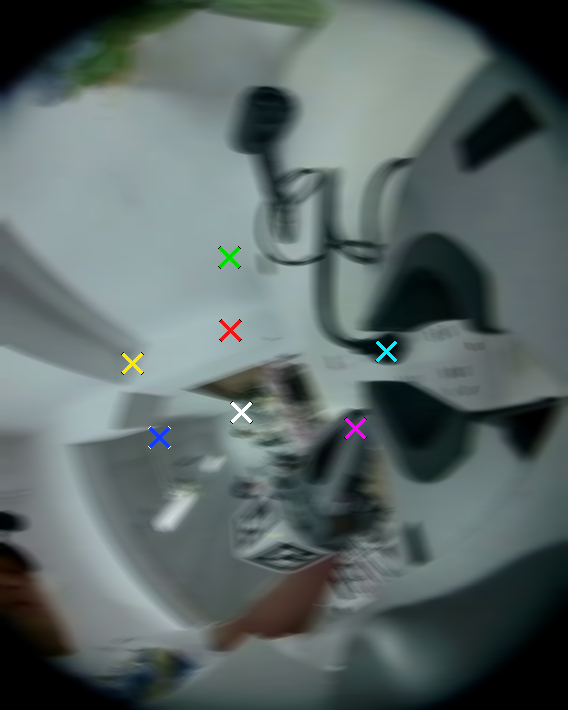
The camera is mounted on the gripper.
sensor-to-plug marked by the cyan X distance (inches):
5
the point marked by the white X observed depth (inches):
197
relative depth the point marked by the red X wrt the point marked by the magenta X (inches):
25
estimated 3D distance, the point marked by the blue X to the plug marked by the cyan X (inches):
145
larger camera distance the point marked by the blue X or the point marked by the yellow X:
point marked by the blue X
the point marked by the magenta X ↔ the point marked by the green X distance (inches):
22
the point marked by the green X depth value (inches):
19
